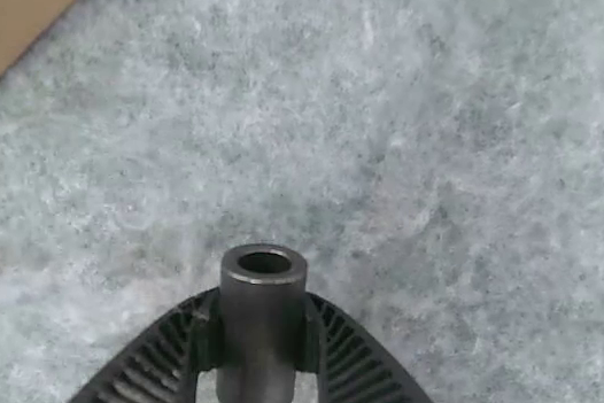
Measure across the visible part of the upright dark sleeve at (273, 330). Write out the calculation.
Actual span: about 1.8 cm
Endpoints: (224, 329), (305, 332)
Span in pixels = sqrt((305 - 224)^2 + (332 - 329)^2) = 81 px
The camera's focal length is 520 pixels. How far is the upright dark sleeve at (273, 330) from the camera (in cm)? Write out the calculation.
Depth = focal length * actual span / span in pixels = 520 * 1.8 / 81 = 11.6 cm
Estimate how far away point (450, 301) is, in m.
0.149
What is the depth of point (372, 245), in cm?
14.7
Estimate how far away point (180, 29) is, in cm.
14.5
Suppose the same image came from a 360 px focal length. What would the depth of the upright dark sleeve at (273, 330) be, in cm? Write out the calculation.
Depth = focal length * actual span / span in pixels = 360 * 1.8 / 81 = 8.0 cm
